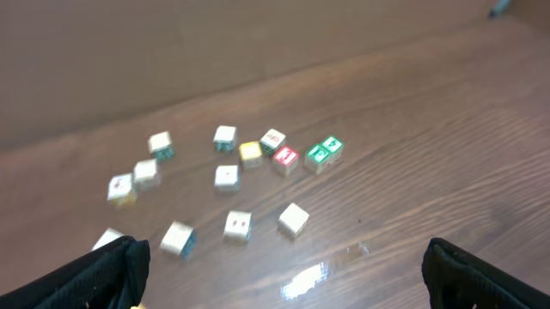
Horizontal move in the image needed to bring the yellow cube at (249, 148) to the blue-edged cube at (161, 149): left.
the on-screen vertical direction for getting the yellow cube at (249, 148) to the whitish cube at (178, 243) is down
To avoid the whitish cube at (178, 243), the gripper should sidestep right.
